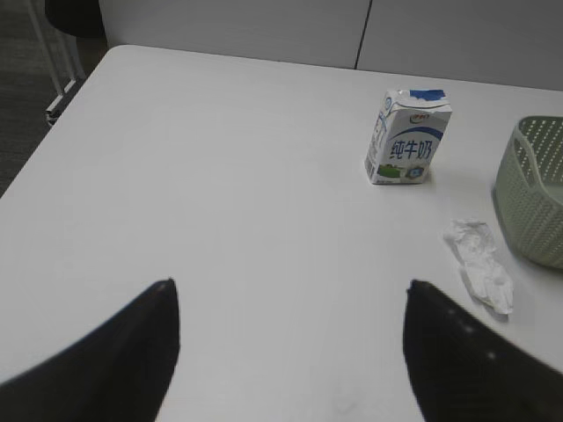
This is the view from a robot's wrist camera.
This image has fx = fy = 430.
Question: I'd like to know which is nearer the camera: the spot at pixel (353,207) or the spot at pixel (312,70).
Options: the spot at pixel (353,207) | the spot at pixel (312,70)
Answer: the spot at pixel (353,207)

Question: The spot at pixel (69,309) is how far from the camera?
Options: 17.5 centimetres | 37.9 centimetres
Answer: 37.9 centimetres

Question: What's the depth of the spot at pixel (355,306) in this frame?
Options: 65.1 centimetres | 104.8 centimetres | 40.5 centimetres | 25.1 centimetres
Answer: 40.5 centimetres

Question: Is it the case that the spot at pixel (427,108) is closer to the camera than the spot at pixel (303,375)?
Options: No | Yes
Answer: No

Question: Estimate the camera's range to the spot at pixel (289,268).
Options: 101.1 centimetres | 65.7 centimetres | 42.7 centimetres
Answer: 42.7 centimetres

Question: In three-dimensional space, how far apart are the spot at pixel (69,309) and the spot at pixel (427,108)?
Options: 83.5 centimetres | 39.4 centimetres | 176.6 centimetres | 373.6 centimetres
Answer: 39.4 centimetres

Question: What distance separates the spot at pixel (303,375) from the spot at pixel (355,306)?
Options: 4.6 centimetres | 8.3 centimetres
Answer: 8.3 centimetres

